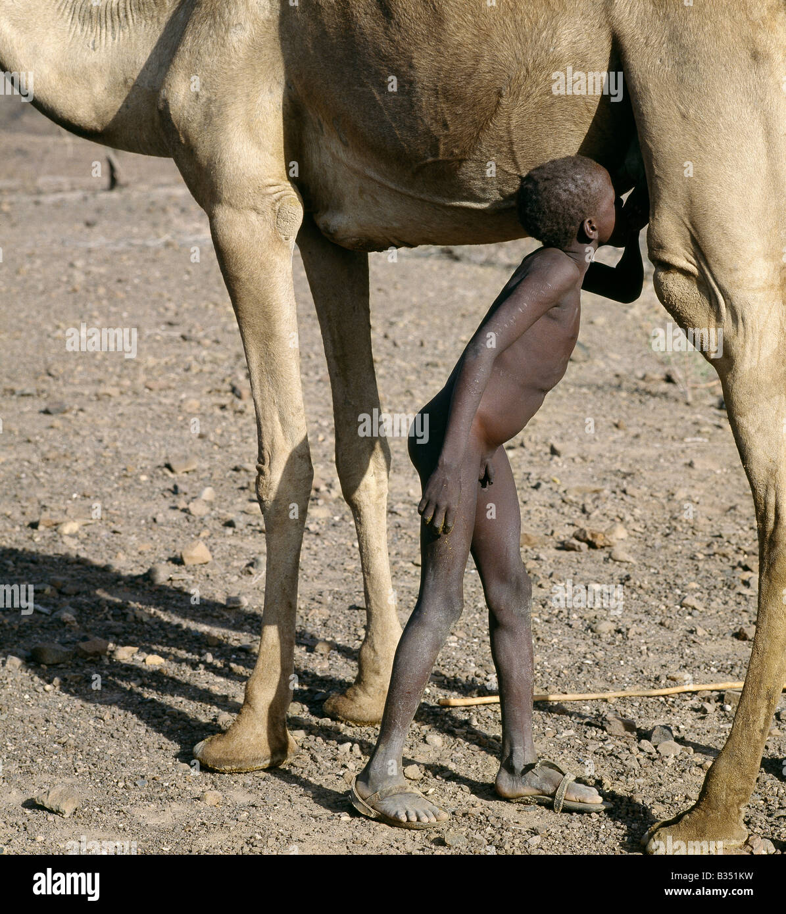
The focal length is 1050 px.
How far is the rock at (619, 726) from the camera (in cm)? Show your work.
Endpoints: (601, 723), (636, 728)
Actual size ≈ 13.9 cm
Size in pixels = √((636 − 601)² + (728 − 723)²) = 35 px
Distance from the camera = focal length × actual size ÷ size in pixels = 1050 × 13.9 ÷ 35 = 417.0 cm
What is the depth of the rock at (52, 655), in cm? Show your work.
Endpoints: (31, 655), (73, 653)
Actual size ≈ 19.3 cm
Size in pixels = √((73 − 31)² + (655 − 653)²) = 42 px
Distance from the camera = focal length × actual size ÷ size in pixels = 1050 × 19.3 ÷ 42 = 482.5 cm
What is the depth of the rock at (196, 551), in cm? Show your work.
Endpoints: (182, 561), (208, 548)
Actual size ≈ 16.4 cm
Size in pixels = √((208 − 182)² + (561 − 548)²) = 29 px
Distance from the camera = focal length × actual size ÷ size in pixels = 1050 × 16.4 ÷ 29 = 593.8 cm
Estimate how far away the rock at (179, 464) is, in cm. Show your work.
Endpoints: (166, 466), (197, 462)
Actual size ≈ 21.9 cm
Size in pixels = √((197 − 166)² + (466 − 462)²) = 31 px
Distance from the camera = focal length × actual size ÷ size in pixels = 1050 × 21.9 ÷ 31 = 741.8 cm
